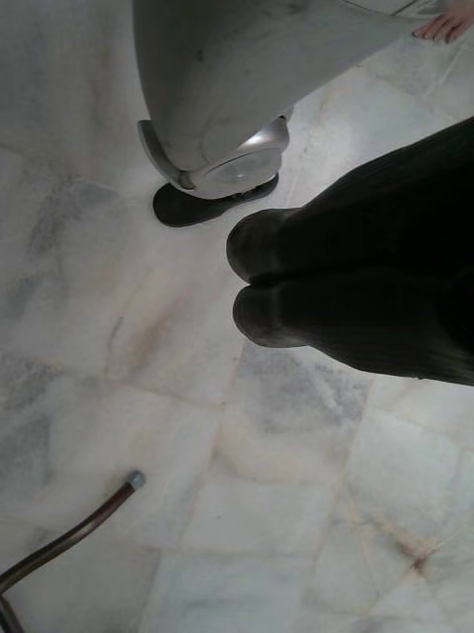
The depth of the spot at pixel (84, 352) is 0.604 meters.
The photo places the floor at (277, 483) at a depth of 0.693 meters.
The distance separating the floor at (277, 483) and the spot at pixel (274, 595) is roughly 0.222 meters.
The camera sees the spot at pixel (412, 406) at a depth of 0.718 meters.
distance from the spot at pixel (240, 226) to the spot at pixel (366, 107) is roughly 0.643 meters
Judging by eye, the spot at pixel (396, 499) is 0.743 meters from the camera.
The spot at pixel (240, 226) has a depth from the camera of 0.092 meters.
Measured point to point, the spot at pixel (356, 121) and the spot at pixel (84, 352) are 0.549 meters apart.
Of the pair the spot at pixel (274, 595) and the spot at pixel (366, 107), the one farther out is the spot at pixel (274, 595).
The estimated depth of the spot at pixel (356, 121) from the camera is 0.625 meters.
